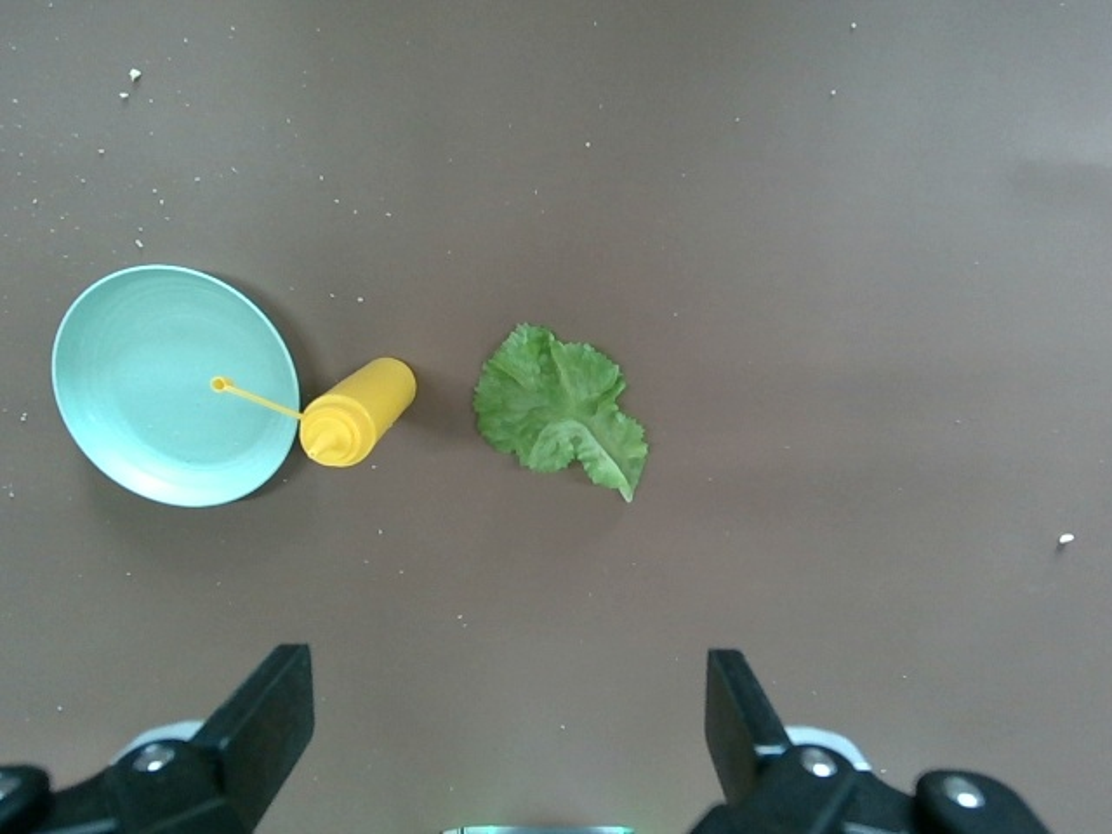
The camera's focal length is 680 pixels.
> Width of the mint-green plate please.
around 197 mm
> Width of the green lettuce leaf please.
around 143 mm
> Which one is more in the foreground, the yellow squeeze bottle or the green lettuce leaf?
the yellow squeeze bottle
